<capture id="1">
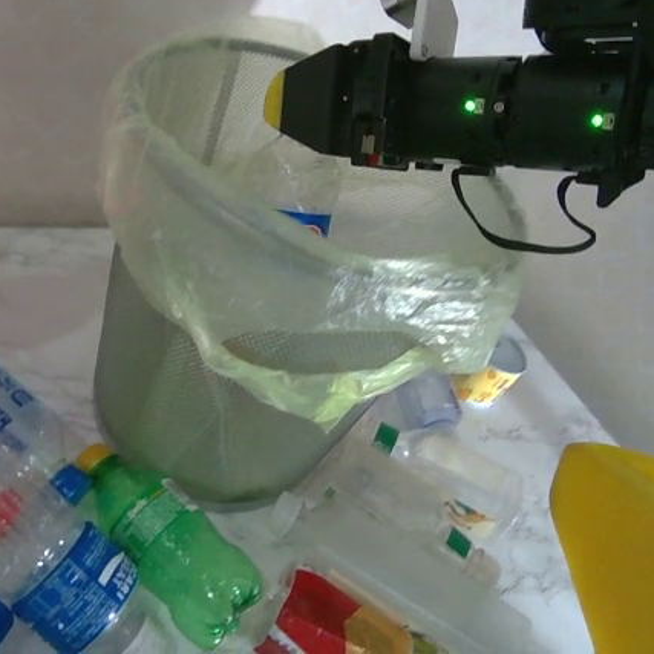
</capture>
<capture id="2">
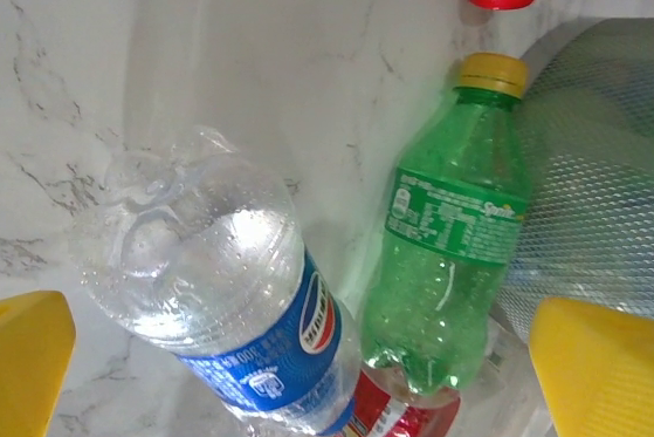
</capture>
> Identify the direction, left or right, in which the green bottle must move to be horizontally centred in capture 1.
right
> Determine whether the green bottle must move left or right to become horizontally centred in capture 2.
left
